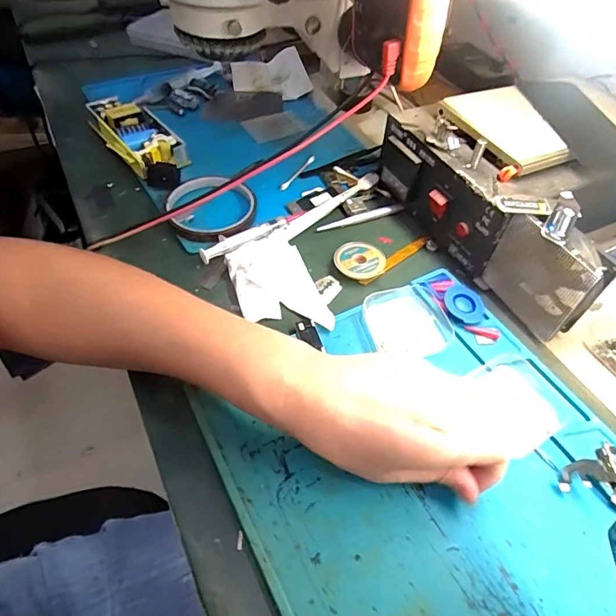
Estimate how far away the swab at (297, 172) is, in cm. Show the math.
Edges: (279, 190), (315, 156)
True size ~ 5.5 cm
Size in the image = sqrt((315 - 279)**2 + (190 - 156)**2) = 50 px
Focal length ~ 460 px
Distance from the camera = focal length * true size / size in the image = 460 * 5.5 / 50 = 50.6 cm
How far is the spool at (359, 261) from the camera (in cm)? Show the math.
Edges: (333, 261), (386, 261)
True size ~ 4.8 cm
Size in the image = 386 - 333 = 53 px
Distance from the camera = focal length * true size / size in the image = 460 * 4.8 / 53 = 41.7 cm
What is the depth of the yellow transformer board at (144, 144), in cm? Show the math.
Edges: (88, 101), (178, 185)
True size ~ 13.5 cm
Size in the image = sqrt((178 - 88)**2 + (185 - 101)**2) = 123 px
Distance from the camera = focal length * true size / size in the image = 460 * 13.5 / 123 = 50.5 cm
